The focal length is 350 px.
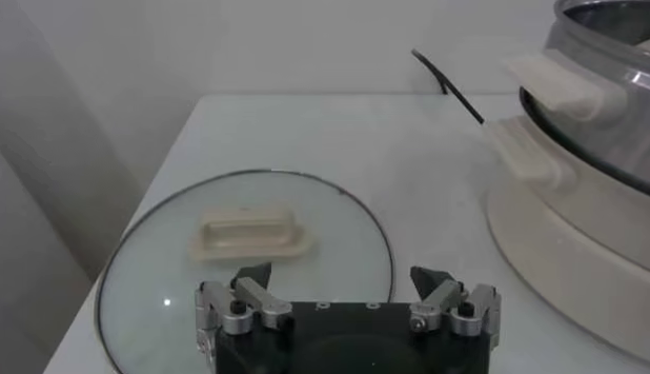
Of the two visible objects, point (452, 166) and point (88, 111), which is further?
point (88, 111)

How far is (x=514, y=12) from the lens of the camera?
558 millimetres

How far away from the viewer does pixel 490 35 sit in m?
0.582

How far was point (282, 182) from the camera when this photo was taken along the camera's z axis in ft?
1.446

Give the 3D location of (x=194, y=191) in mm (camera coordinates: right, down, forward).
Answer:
(-161, 5, 425)

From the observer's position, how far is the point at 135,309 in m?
0.305

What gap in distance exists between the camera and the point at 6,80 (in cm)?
59.4

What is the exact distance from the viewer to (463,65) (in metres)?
0.618

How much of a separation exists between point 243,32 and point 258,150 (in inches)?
8.31

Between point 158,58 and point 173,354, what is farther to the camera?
point 158,58

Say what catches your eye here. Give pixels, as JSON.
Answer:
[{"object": "glass lid", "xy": [143, 288]}]

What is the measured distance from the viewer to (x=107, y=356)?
27.0 centimetres

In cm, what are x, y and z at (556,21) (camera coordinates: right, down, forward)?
(18.8, -13.4, 27.9)

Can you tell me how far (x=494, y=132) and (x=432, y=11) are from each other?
33.5 centimetres

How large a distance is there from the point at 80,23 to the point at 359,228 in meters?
0.545

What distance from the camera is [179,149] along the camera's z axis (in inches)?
19.82

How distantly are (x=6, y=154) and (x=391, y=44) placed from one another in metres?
0.783

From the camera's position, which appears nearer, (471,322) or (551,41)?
(471,322)
